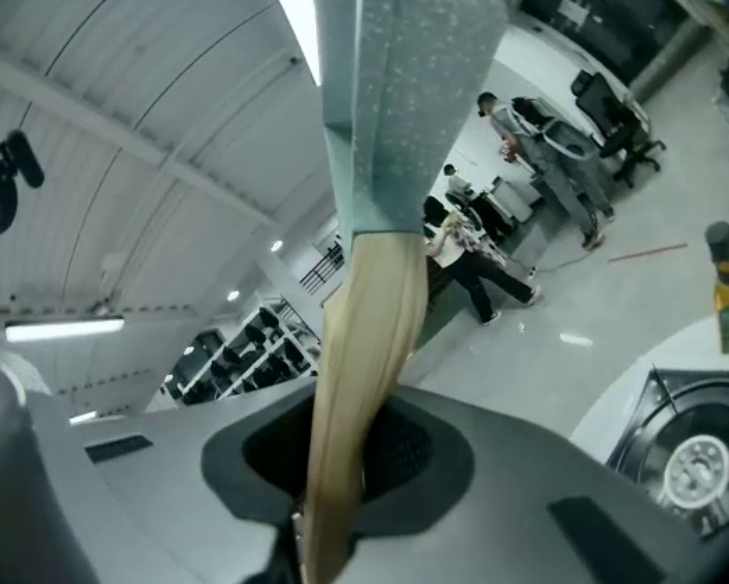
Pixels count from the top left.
Prompt: If you measured straight from the spot at pixel <158, 335> to the spot at pixel <179, 204> with a ruler, what would you get? Roughly is fine.
Response: 7ft

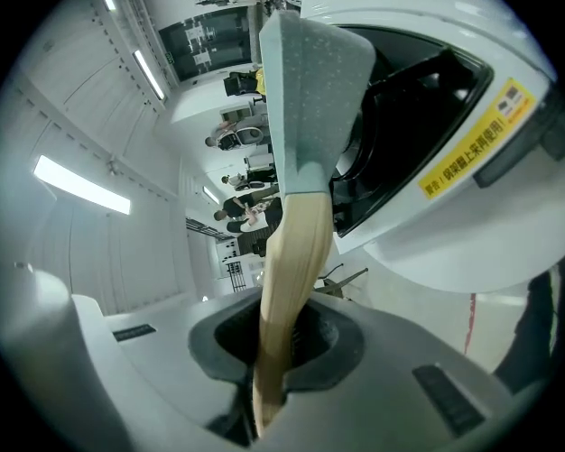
Prompt: If you measured straight from the spot at pixel <163, 213> to the spot at pixel <260, 106> with a ruler, what would you get? Roughly is fine.
Response: 9ft

